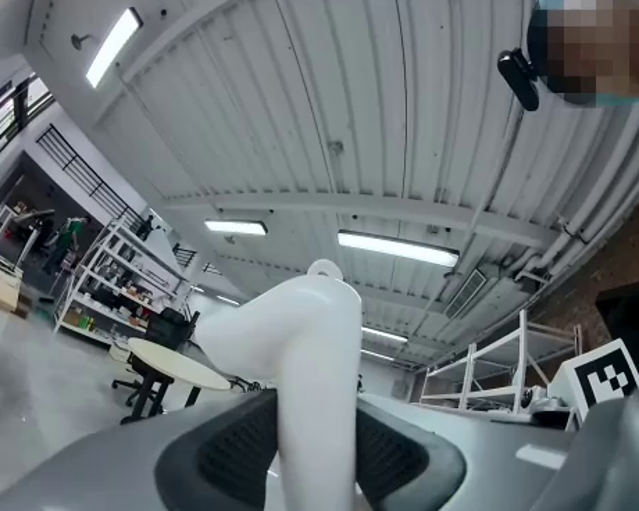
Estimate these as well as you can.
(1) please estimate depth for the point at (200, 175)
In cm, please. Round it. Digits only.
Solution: 267
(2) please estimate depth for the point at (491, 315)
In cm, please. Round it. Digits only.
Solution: 244
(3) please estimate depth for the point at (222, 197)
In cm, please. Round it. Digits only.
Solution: 280
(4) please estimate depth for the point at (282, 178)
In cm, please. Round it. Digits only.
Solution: 232
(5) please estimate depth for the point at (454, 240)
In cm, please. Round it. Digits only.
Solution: 214
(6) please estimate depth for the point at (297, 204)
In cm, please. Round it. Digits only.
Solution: 229
